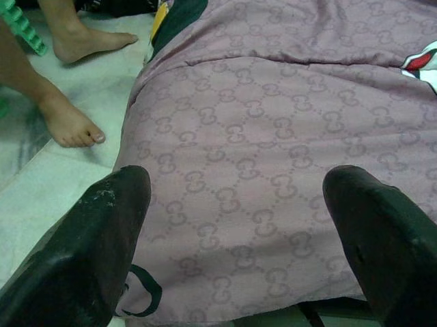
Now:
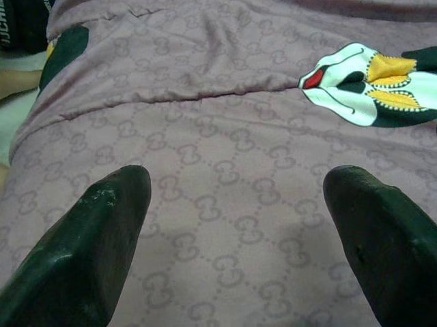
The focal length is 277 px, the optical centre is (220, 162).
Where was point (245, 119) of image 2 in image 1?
[350, 85]
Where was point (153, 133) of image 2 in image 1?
[268, 84]
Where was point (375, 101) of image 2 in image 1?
out of view
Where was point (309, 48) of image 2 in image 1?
[419, 32]
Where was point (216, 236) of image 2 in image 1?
[322, 170]
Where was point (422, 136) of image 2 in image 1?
out of view
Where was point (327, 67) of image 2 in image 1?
[435, 51]
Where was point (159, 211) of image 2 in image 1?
[274, 144]
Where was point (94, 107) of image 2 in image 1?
[216, 58]
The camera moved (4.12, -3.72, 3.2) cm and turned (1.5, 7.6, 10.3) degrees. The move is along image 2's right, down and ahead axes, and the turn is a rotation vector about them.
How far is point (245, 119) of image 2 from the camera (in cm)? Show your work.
Match in image 1: (350, 85)
Lens distortion: small
Without the rotation = (350, 85) rotated by (-1.5, -7.6, -10.3) degrees = (293, 79)
Shift in x = 293 - 245 = 48 px
Pixels from centre = 293 - 220 = 73 px
Depth = (focal length * move right - pixels from centre * move ahead) / shift = (277 * 4.12 - 73 * 3.2) / 48 = (1141.24 - 233.6) / 48 = 907.64 / 48 = 18.9 cm
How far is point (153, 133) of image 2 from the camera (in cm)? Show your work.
Match in image 1: (268, 84)
Lens distortion: small
Without the rotation = (268, 84) rotated by (-1.5, -7.6, -10.3) degrees = (217, 89)
Shift in x = 217 - 153 = 64 px
Pixels from centre = 217 - 220 = -3 px
Depth = (focal length * move right - pixels from centre * move ahead) / shift = (277 * 4.12 - (-3) * 3.2) / 64 = (1141.24 - (-9.6)) / 64 = 1150.84 / 64 = 18.0 cm
